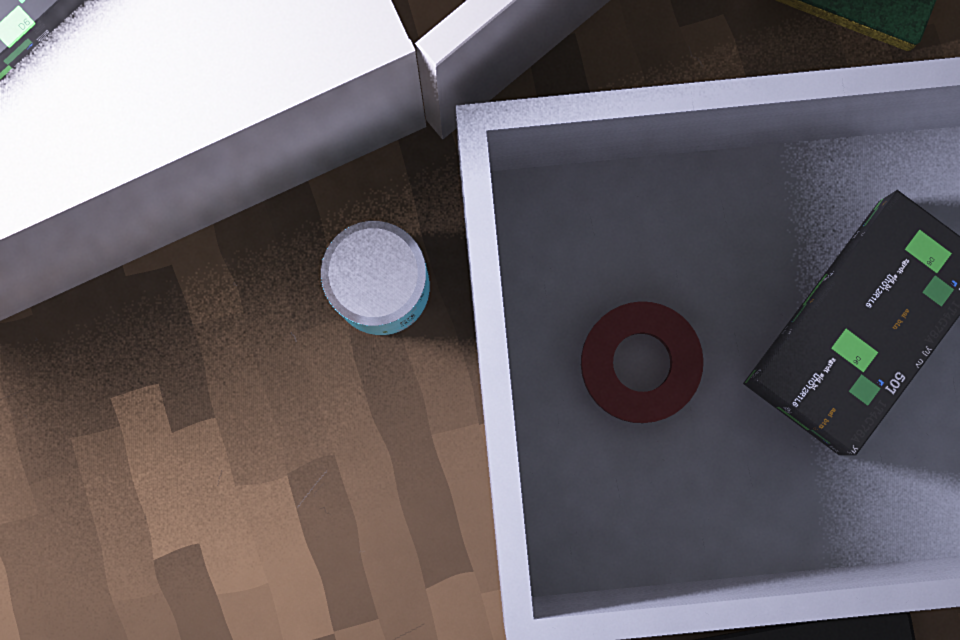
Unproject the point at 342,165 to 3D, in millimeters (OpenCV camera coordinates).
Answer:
(-75, -85, 1681)

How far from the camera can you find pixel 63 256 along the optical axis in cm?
152.2

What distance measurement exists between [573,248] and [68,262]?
287 mm

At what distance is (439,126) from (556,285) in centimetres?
11.7

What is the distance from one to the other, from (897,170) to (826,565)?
21.9 centimetres

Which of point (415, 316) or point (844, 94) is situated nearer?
point (844, 94)

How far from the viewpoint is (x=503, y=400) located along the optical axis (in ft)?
4.776

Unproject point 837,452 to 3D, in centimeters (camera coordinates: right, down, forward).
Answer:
(19.4, 7.2, 165.9)

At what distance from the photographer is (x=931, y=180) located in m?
1.678

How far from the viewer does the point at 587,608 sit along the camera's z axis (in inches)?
59.14

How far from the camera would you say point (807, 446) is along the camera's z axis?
1.672 metres

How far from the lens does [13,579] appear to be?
167.1 cm

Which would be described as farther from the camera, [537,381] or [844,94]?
[537,381]

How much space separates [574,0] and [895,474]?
329 mm

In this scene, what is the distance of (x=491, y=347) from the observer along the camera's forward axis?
1457 millimetres

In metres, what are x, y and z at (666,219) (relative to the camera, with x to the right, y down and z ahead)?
(0.102, -0.055, 1.677)

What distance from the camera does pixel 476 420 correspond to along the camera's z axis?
167.5 cm

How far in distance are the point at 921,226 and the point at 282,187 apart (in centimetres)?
34.3

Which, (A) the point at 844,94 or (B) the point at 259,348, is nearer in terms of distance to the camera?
(A) the point at 844,94

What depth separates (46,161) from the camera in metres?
1.360

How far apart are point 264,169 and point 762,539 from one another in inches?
13.82
